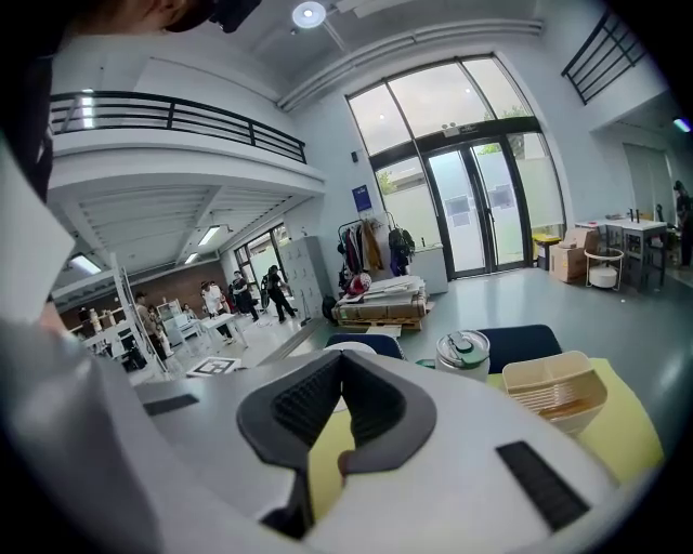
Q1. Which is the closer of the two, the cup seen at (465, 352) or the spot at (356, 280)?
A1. The cup seen at (465, 352)

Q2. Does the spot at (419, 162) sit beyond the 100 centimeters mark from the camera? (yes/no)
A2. Yes

